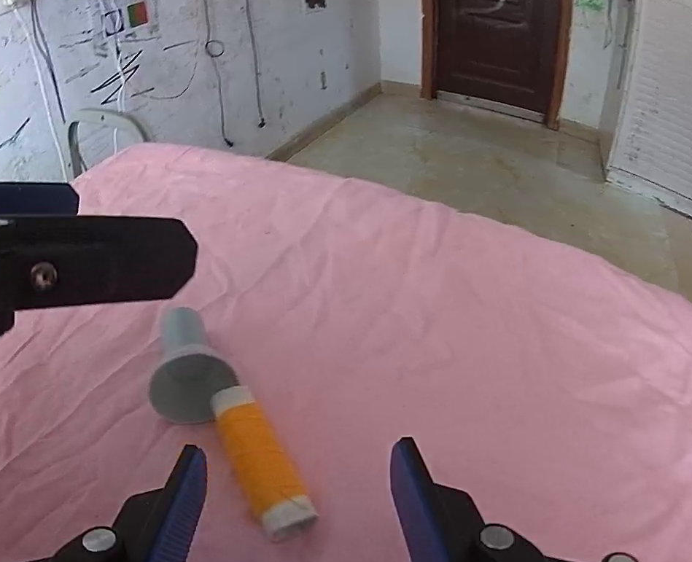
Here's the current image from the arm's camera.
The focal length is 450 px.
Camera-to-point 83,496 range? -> 12.8 centimeters
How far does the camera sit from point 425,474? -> 9.4 centimeters
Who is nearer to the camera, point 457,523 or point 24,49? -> point 457,523
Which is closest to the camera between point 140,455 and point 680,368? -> point 140,455
